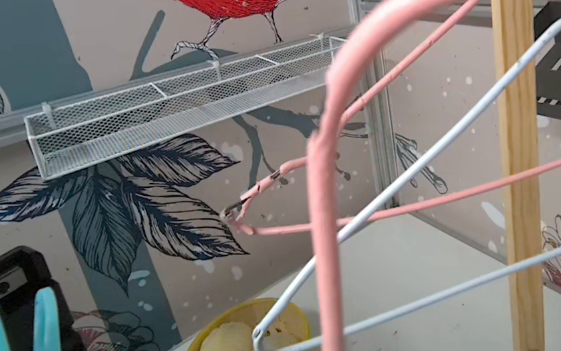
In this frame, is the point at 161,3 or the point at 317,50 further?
the point at 317,50

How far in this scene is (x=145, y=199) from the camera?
77.0cm

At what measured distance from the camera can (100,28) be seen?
67.3 cm

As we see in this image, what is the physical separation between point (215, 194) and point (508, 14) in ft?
2.07

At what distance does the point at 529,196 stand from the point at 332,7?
0.61 m

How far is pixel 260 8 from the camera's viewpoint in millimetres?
756

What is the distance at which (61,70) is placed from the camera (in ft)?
2.20

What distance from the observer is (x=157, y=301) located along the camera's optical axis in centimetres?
82.7

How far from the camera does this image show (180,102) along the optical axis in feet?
2.29

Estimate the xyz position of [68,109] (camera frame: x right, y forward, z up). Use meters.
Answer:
(-0.256, 0.652, 0.084)

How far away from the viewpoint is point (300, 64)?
0.76 metres

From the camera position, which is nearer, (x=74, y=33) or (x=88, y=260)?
(x=74, y=33)

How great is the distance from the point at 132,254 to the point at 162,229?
5.1 centimetres

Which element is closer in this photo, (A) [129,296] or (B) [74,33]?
(B) [74,33]

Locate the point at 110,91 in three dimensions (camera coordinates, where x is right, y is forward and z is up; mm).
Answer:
(-218, 674, 110)

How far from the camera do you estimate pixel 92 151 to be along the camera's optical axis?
2.076 ft

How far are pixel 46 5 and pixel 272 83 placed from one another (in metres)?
0.30

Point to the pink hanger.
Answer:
(335, 277)
